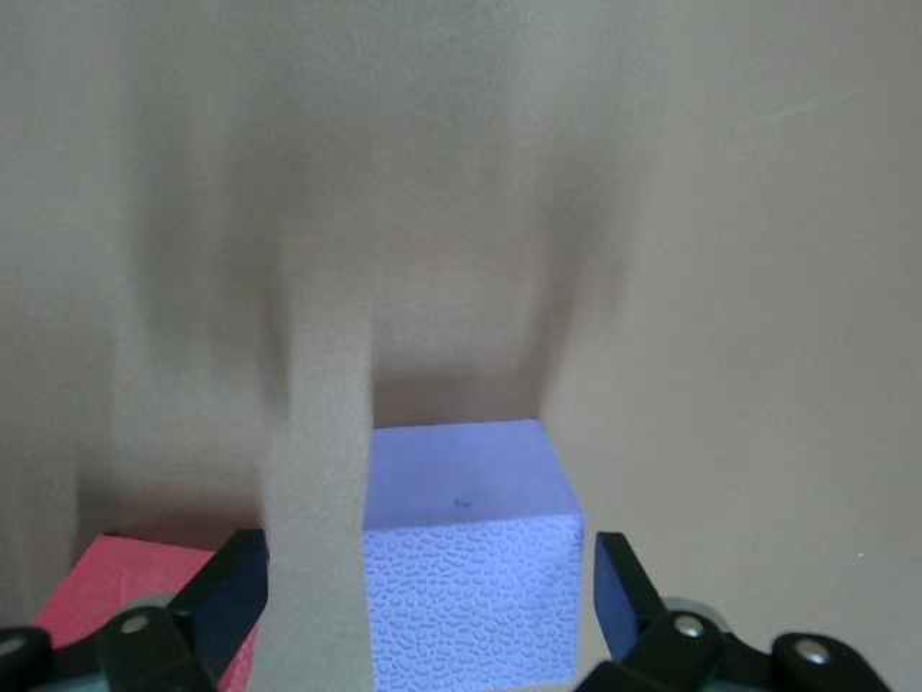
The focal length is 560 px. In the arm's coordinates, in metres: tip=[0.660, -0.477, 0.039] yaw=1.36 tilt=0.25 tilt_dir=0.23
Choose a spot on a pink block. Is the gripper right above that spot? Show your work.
Pink block: at (120, 570)
Where the gripper would land: (430, 563)
Error right in the picture ≈ -0.101 m
Error up in the picture ≈ -0.014 m
Picture right, in the arm's axes = (cos(yaw), sin(yaw)) = (cos(1.36), sin(1.36)) = (0.209, 0.978)
Picture up, in the arm's axes = (-sin(yaw), cos(yaw)) = (-0.978, 0.209)
Move = error right × picture right + error up × picture up = -0.101 × (0.209, 0.978) + (-0.014) × (-0.978, 0.209) = (-0.007, -0.102) m
Goal = tip + move = (0.660, -0.477) + (-0.007, -0.102) = (0.653, -0.579) m
Length of the move = √((-0.007)² + (-0.102)²) = 0.102 m
Lined up (within 0.02 m)? 0.102 ≥ 0.02, so no
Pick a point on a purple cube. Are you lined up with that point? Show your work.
Purple cube: at (471, 532)
Where the gripper would land: (430, 563)
Error right in the picture ≈ 0.011 m
Error up in the picture ≈ 0.022 m
Picture right, in the arm's axes = (cos(yaw), sin(yaw)) = (cos(1.36), sin(1.36)) = (0.209, 0.978)
Picture up, in the arm's axes = (-sin(yaw), cos(yaw)) = (-0.978, 0.209)
Move = error right × picture right + error up × picture up = 0.011 × (0.209, 0.978) + 0.022 × (-0.978, 0.209) = (-0.019, 0.015) m
Goal = tip + move = (0.660, -0.477) + (-0.019, 0.015) = (0.641, -0.462) m
Length of the move = √((-0.019)² + 0.015²) = 0.024 m
Lined up (within 0.02 m)? 0.024 ≥ 0.02, so no
